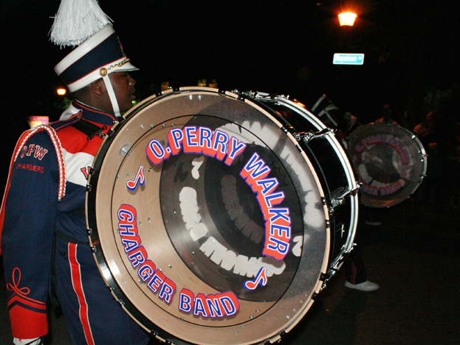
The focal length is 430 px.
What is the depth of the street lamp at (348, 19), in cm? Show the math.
Edges: (338, 16), (357, 16)
Real size ~ 35.2 cm
Size in the image = 357 - 338 = 19 px
Distance = focal length * real size / size in the image = 430 * 35.2 / 19 = 796.6 cm
